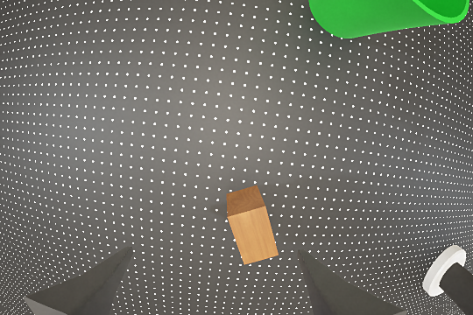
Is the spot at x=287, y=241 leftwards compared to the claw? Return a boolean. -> False
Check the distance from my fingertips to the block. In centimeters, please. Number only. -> 3.5
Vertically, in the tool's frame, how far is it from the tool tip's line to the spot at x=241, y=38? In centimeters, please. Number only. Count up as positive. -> 13.5
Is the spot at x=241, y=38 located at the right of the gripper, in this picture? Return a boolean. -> True
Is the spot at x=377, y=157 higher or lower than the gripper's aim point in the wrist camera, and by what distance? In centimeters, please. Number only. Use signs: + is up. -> 3.9
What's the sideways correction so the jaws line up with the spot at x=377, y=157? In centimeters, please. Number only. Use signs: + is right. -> 14.8
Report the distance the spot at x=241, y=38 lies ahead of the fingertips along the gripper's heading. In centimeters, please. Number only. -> 7.5
